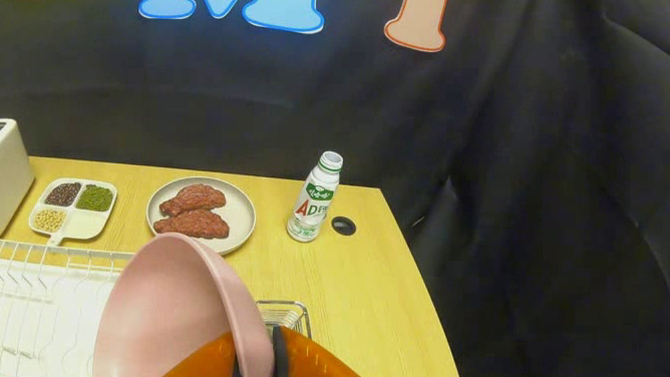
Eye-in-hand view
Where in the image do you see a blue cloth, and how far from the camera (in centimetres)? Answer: no blue cloth in view
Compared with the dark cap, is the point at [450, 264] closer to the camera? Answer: no
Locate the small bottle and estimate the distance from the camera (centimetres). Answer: [315, 197], 53.8 centimeters
